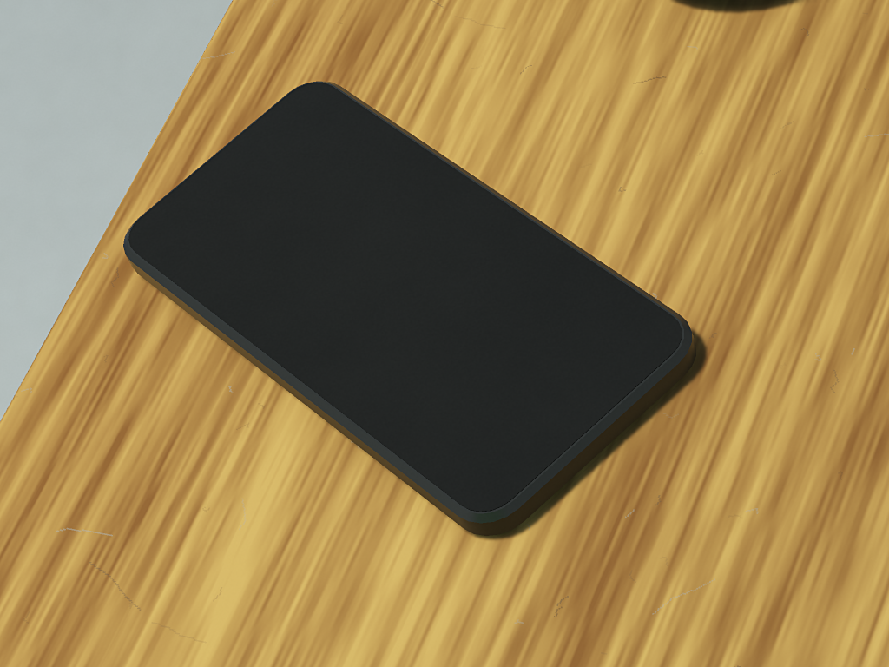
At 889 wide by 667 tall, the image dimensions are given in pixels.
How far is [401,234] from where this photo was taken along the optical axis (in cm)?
77.8

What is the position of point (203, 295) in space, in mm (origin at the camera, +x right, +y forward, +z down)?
(-59, 783, -9)

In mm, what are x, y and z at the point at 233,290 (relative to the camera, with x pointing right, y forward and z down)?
(-52, 781, -11)

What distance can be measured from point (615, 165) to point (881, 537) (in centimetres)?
13.5

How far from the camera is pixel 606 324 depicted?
2.434ft

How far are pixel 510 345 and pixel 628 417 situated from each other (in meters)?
0.036

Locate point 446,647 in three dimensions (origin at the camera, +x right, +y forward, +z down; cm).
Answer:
(0.0, 70.7, 6.9)

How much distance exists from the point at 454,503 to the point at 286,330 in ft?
0.240

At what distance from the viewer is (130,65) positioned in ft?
5.885

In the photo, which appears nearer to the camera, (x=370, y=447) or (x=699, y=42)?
(x=370, y=447)

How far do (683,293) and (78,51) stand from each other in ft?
3.621

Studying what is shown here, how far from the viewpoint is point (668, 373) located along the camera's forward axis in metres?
0.730

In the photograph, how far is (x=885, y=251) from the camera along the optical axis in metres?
0.744

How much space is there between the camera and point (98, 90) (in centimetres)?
178.8

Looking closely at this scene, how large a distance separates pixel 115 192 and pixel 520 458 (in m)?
1.033

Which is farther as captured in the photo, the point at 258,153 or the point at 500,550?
the point at 258,153

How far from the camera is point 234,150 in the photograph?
812 mm

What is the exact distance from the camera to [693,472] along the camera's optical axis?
0.719 m

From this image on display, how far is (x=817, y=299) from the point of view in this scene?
74.0 centimetres
